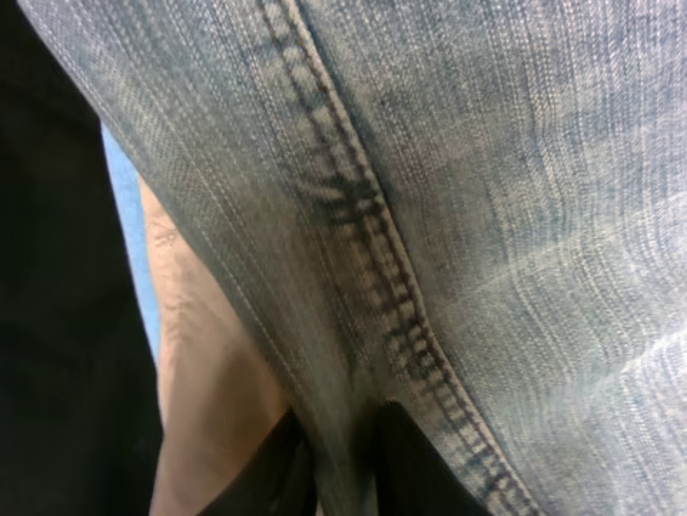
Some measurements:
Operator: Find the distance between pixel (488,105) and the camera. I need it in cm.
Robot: 8.8
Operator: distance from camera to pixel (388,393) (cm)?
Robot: 9.9
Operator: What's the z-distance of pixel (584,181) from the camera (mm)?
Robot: 97
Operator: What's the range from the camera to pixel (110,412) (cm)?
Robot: 12.5
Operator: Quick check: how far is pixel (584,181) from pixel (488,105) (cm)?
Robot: 2.8
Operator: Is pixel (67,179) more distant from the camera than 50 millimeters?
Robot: yes
